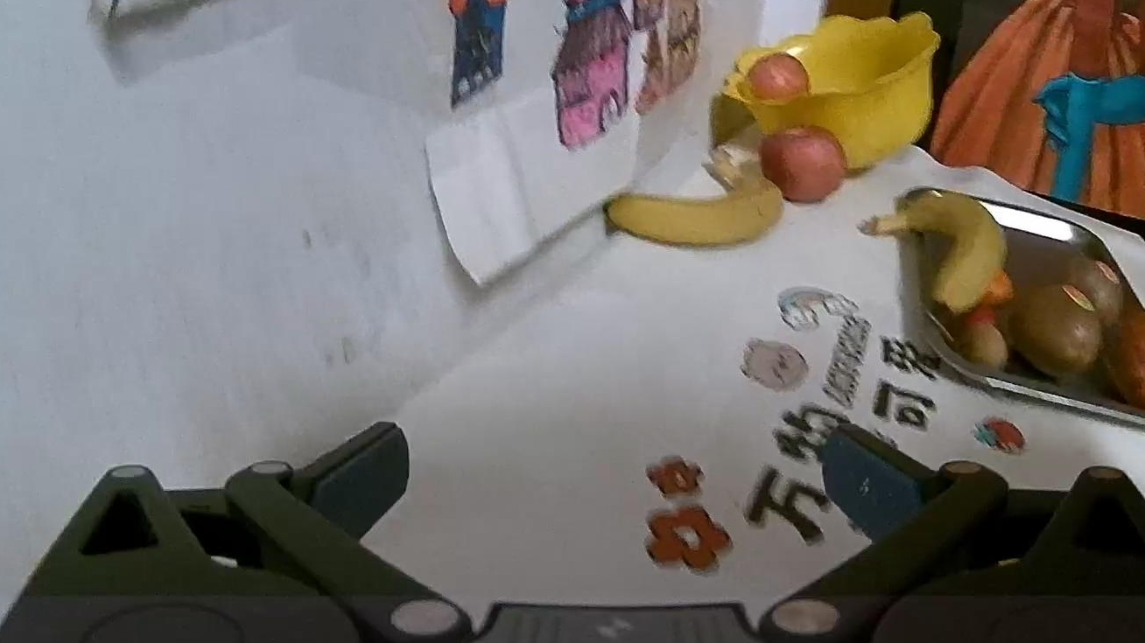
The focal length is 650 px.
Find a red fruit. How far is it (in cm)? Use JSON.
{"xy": [802, 160], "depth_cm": 48.0}
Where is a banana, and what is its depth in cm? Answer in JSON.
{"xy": [972, 262], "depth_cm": 34.6}
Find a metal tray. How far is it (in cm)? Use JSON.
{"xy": [1045, 243], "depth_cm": 48.8}
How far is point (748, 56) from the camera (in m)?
0.638
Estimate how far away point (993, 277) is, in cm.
34.9
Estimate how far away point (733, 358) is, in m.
0.317
